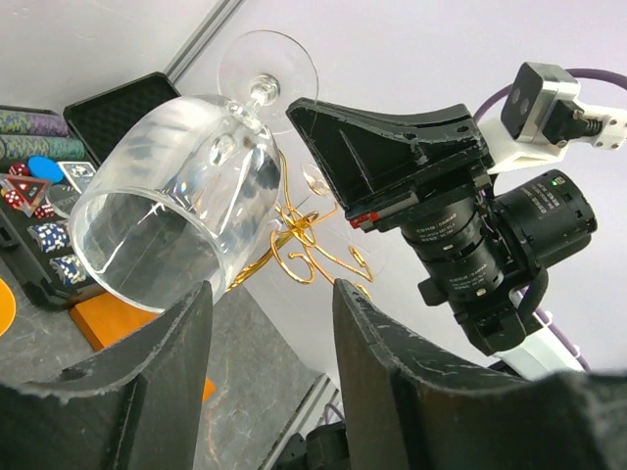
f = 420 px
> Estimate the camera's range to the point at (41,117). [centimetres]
The depth is 63.9 cm.
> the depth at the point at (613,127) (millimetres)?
Depth: 267 mm.
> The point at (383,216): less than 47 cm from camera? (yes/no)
Yes.
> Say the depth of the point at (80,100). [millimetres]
It's roughly 802 mm from the lens.
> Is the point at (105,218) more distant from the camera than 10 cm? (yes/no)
Yes.
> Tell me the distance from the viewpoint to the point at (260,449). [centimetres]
Close to 65.7 cm.
